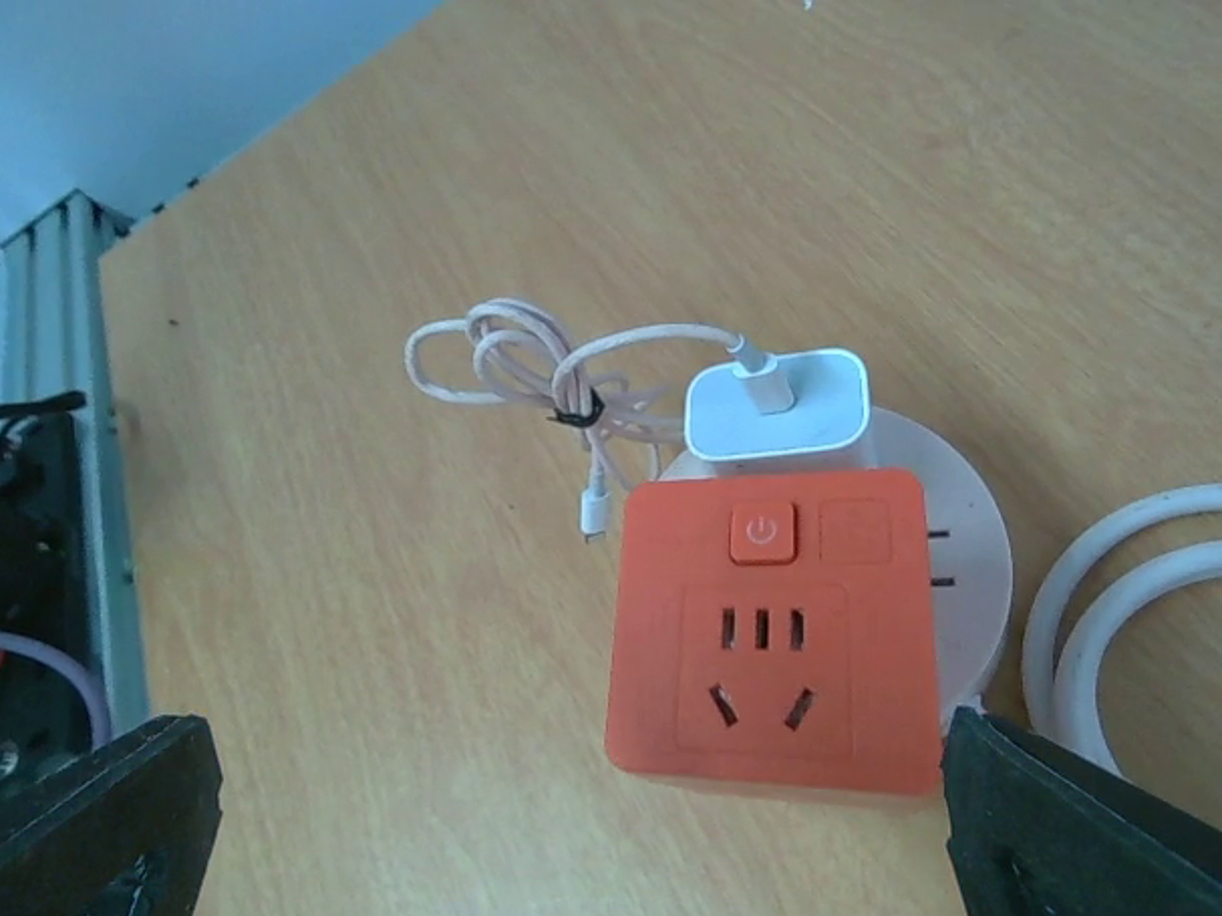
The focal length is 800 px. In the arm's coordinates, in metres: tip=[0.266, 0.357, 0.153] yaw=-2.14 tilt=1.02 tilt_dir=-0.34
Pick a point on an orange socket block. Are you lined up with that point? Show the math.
Orange socket block: pixel (776, 633)
Going straight down, the gripper lands at: (769, 856)
Error right in the image ≈ 0.020 m
Error up in the image ≈ 0.030 m
Image right, in the arm's axes = (cos(yaw), sin(yaw)) = (cos(-2.14), sin(-2.14)) = (-0.539, -0.842)
Image up, in the arm's axes = (-sin(yaw), cos(yaw)) = (0.842, -0.539)
Move = error right × image right + error up × image up = 0.020 × (-0.539, -0.842) + 0.030 × (0.842, -0.539) = (0.014, -0.033) m
New position = tip + move = (0.266, 0.357) + (0.014, -0.033) = (0.280, 0.324) m
Distance to move = √(0.014² + (-0.033)²) = 0.036 m
Lined up (within 0.02 m)? 0.036 ≥ 0.02, so no
